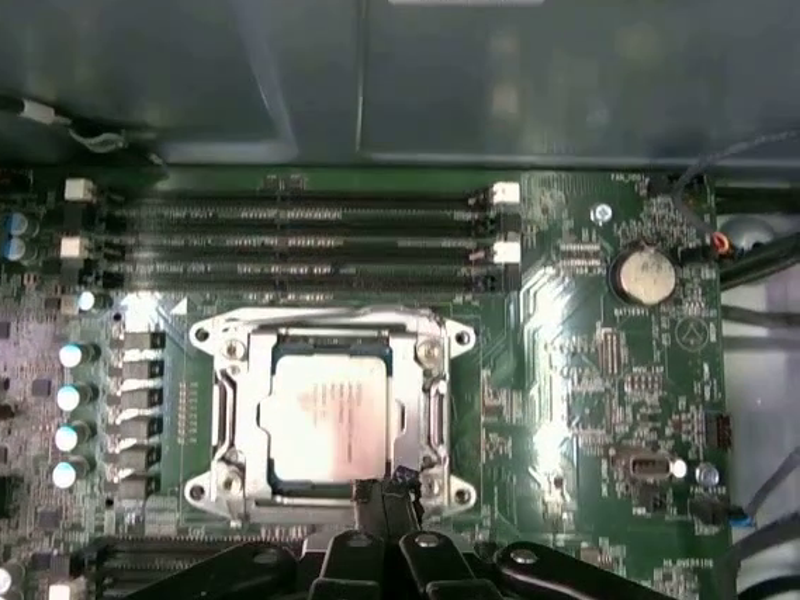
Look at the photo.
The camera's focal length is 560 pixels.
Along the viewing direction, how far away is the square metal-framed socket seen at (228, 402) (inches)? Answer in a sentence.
Looking through the camera, the square metal-framed socket seen at (228, 402) is about 7.8 inches away.
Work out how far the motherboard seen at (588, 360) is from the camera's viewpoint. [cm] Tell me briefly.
The motherboard seen at (588, 360) sits 20.4 centimeters from the camera.
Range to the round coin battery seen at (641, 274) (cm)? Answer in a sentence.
The round coin battery seen at (641, 274) is at a depth of 20.1 centimeters.
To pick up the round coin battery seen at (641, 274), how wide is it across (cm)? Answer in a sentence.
The real width of the round coin battery seen at (641, 274) is roughly 2.3 centimeters.
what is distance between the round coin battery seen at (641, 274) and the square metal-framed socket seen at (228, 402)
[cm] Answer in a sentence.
distance from the round coin battery seen at (641, 274) to the square metal-framed socket seen at (228, 402) is roughly 15.6 centimeters
